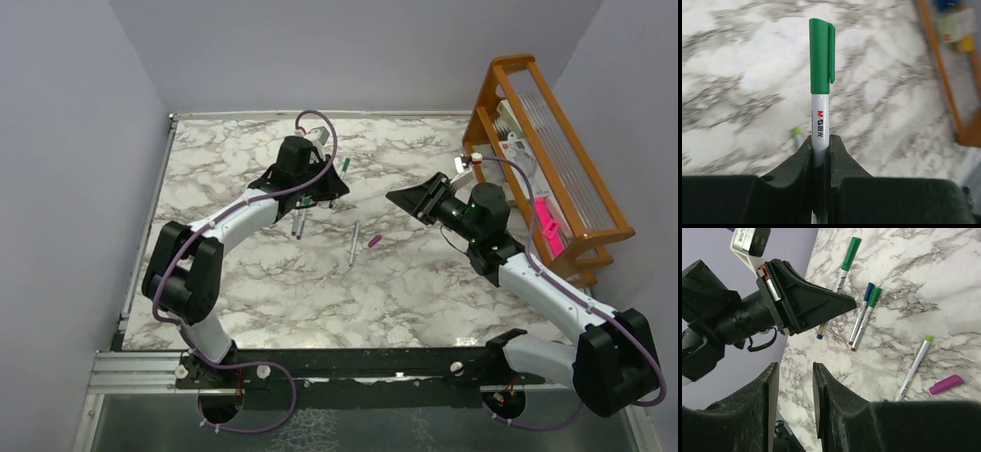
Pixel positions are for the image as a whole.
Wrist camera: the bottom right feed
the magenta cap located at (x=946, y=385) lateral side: Right
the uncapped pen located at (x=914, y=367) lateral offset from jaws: 172 millimeters right
